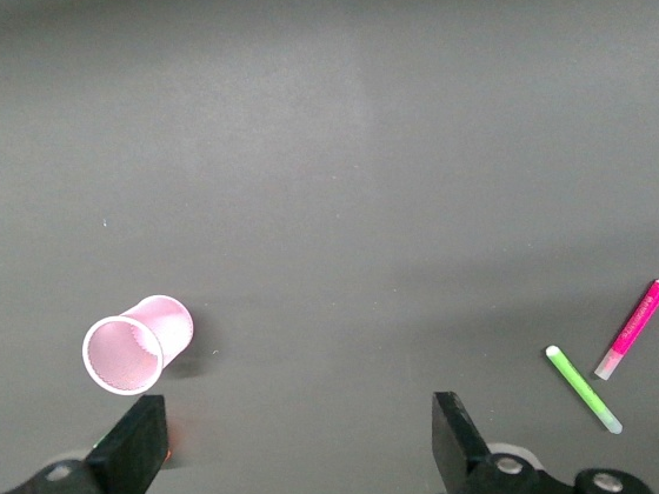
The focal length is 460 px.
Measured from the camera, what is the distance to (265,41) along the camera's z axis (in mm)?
509

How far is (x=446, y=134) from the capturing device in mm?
506

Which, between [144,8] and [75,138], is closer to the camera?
[144,8]

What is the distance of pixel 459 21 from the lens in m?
0.48

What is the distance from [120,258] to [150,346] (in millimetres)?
118

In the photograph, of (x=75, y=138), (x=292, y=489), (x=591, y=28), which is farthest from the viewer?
(x=292, y=489)

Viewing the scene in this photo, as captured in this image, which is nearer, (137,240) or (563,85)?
(563,85)

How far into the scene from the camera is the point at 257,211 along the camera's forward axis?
1.781ft

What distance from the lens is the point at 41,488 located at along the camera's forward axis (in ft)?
0.33

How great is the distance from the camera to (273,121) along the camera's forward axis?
523mm

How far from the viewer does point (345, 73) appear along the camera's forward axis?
50.6 centimetres

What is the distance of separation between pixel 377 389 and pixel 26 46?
58.9 centimetres

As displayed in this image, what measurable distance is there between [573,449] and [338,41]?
1.837ft

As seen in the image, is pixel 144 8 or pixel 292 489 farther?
pixel 292 489

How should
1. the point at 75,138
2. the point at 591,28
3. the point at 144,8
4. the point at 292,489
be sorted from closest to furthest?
the point at 591,28, the point at 144,8, the point at 75,138, the point at 292,489

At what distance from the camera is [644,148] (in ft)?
1.60

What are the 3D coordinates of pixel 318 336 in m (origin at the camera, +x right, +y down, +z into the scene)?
(-0.014, 0.111, 0.563)

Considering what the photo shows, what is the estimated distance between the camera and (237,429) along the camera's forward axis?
0.60 meters

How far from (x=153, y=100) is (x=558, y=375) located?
58.0 cm

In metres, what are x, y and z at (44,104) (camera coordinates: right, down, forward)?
(-0.343, -0.172, 0.545)

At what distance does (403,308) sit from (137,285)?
33.3 centimetres

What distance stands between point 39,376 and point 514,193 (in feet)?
2.14

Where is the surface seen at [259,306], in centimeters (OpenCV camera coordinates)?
(-8.7, 7.3, 56.3)
